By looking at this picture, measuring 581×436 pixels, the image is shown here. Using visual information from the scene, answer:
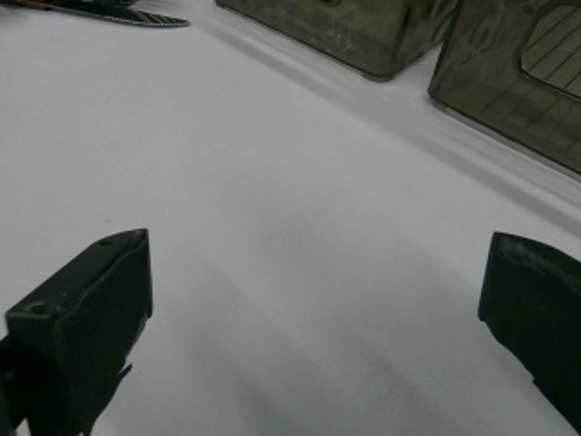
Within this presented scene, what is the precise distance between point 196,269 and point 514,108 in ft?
0.497

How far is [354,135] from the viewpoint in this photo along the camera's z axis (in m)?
0.191

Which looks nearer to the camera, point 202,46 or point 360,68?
point 360,68

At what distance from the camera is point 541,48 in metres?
0.231

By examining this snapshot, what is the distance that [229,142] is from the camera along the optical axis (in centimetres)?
18.8

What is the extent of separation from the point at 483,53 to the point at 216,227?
0.135 metres

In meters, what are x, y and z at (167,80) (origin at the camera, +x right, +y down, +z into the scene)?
(-0.069, -0.077, 0.219)

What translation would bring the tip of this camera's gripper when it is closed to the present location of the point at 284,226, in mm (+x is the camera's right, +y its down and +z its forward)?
(-7, -3, 45)

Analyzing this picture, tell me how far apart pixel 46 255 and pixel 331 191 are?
11.7 cm

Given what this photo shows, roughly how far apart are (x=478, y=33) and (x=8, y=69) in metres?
0.255

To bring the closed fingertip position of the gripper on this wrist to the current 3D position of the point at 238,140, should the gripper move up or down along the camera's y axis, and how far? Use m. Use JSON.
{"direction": "up", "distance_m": 0.043}

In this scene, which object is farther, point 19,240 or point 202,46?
point 202,46

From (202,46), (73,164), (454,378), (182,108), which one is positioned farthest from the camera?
(202,46)

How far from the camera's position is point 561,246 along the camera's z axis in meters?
0.152

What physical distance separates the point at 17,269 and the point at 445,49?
0.203 m

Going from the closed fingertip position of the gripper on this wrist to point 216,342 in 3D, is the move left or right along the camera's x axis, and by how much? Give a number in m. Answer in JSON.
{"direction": "left", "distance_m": 0.029}

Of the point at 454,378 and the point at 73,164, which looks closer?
the point at 454,378

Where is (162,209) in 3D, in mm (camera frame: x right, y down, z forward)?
(-53, -3, 163)

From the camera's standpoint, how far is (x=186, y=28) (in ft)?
0.834

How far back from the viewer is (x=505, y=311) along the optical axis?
88mm

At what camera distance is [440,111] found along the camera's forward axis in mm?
202

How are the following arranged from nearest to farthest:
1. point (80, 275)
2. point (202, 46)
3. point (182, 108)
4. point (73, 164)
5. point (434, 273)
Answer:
point (80, 275) → point (434, 273) → point (73, 164) → point (182, 108) → point (202, 46)

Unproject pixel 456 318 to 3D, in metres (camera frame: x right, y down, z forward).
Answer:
(0.056, 0.034, 0.134)

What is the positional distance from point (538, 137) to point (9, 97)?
0.878 ft

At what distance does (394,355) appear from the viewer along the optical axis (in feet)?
0.416

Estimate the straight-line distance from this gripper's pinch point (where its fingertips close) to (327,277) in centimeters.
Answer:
3.6

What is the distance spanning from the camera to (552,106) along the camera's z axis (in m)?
0.164
